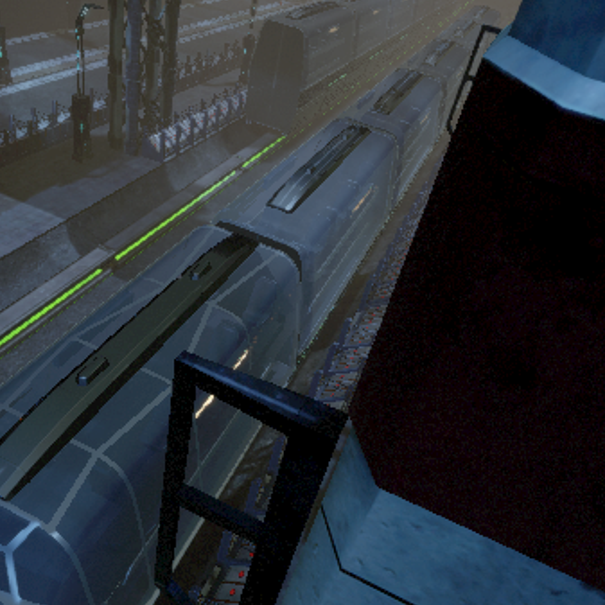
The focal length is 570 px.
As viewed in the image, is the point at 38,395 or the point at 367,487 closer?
the point at 367,487

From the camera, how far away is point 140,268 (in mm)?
19516

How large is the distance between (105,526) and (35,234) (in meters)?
13.1

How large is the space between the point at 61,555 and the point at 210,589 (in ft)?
12.8

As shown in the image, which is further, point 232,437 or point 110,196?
point 110,196

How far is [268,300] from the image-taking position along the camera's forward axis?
1119 cm

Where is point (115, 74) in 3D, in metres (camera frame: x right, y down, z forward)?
(-7.16, -8.63, 21.98)

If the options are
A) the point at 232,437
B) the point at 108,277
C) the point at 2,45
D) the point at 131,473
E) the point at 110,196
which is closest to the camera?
the point at 131,473

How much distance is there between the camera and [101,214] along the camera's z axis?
804 inches

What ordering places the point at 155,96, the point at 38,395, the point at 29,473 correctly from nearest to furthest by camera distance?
the point at 29,473
the point at 38,395
the point at 155,96

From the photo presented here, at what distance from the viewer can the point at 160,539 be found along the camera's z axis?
3020 millimetres

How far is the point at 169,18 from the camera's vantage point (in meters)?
22.9

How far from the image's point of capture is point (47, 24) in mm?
34745

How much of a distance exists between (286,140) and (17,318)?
1948 cm

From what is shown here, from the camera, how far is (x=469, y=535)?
65.5 inches

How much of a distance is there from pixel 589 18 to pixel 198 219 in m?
22.6

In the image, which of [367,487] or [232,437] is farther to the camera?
[232,437]

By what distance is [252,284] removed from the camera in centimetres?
1214

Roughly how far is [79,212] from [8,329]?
5.98 metres

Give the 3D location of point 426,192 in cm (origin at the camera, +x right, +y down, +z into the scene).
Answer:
(552, -486, 2642)

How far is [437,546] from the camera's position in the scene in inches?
68.4

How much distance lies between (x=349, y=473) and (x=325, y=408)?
34 cm

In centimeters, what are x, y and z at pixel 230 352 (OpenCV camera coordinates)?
(-126, 89, 984)
